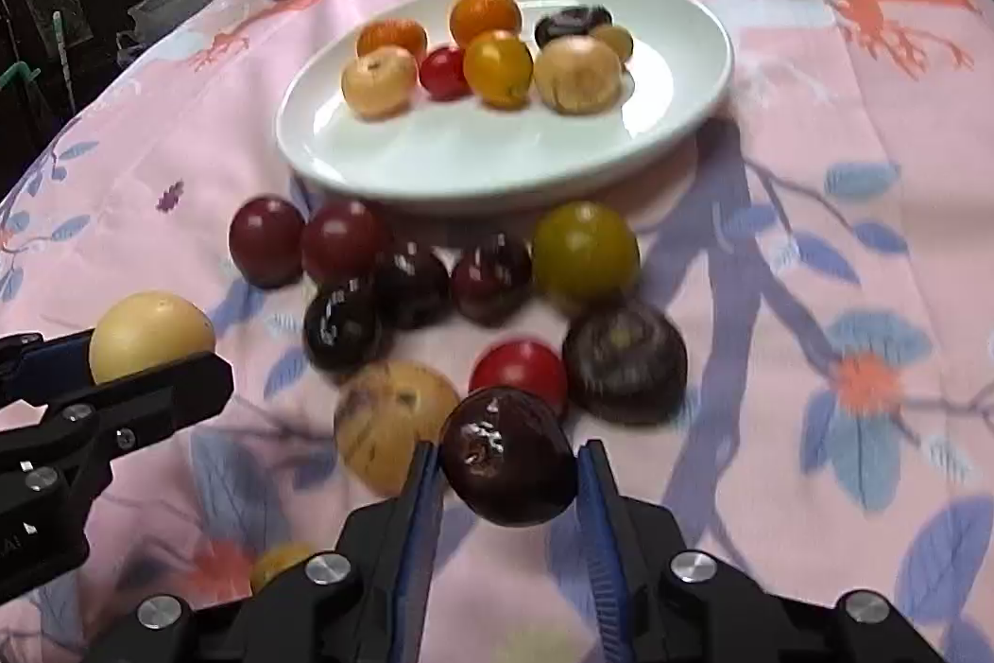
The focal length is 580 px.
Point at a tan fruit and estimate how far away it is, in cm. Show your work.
Position in the image: (393, 422)
Opposite edges: (348, 472), (425, 366)
Span in pixels = √((425 - 348)² + (472 - 366)²) = 131 px
True span ≈ 4.1 cm
Depth = focal length · true span / span in pixels = 580 · 4.1 / 131 = 18.2 cm
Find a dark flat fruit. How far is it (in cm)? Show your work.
Position in the image: (625, 359)
Opposite edges: (615, 306), (638, 427)
Span in pixels = √((638 - 615)² + (427 - 306)²) = 123 px
True span ≈ 4.1 cm
Depth = focal length · true span / span in pixels = 580 · 4.1 / 123 = 19.3 cm
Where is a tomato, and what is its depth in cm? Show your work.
Position in the image: (518, 370)
Opposite edges: (478, 358), (568, 386)
Span in pixels = √((568 - 478)² + (386 - 358)²) = 94 px
True span ≈ 2.9 cm
Depth = focal length · true span / span in pixels = 580 · 2.9 / 94 = 17.9 cm
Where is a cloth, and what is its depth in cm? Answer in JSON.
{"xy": [946, 223], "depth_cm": 20.6}
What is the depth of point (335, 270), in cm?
22.7
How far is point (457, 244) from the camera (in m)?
0.253
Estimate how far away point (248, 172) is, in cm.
32.8
